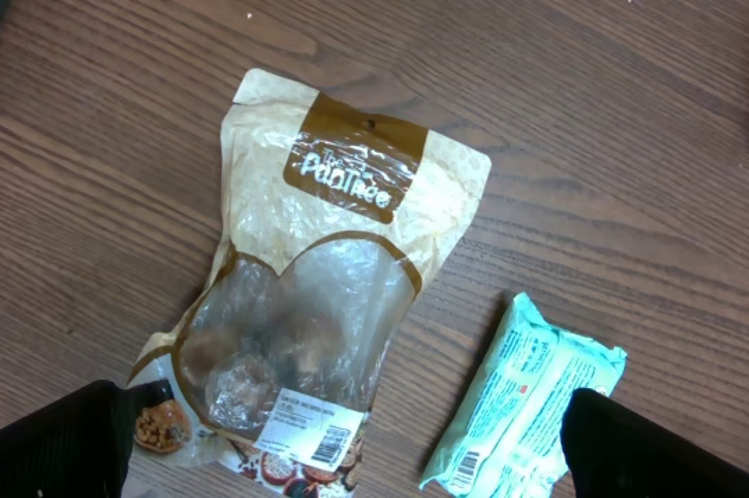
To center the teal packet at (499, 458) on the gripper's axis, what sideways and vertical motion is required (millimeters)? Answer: 91 mm right, 152 mm down.
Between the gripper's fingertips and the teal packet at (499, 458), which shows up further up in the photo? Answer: The gripper's fingertips.
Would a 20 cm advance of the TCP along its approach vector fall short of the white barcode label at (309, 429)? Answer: No.
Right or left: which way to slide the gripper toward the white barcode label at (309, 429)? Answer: Left.
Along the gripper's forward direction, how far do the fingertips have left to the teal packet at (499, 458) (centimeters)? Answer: 11 cm.
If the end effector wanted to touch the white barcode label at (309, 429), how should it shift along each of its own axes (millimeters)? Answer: 17 mm left, 116 mm down, 99 mm forward.
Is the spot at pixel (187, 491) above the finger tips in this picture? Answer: No.
